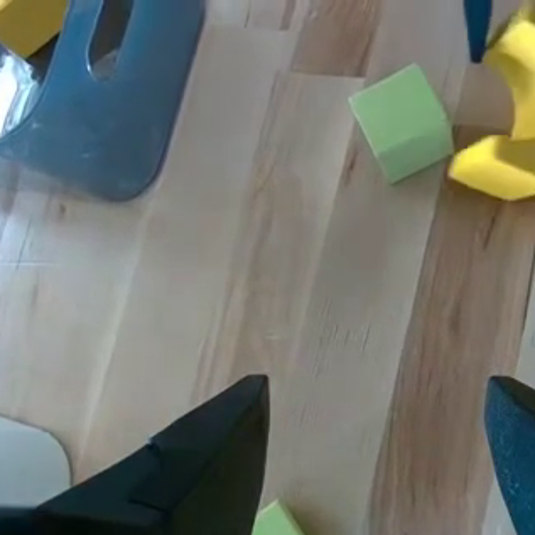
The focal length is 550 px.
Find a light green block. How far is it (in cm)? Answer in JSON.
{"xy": [397, 108], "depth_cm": 21.0}
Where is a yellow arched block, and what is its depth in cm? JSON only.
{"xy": [510, 166], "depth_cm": 19.1}
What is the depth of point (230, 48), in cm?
27.3
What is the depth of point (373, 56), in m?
0.250
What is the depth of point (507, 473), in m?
0.097
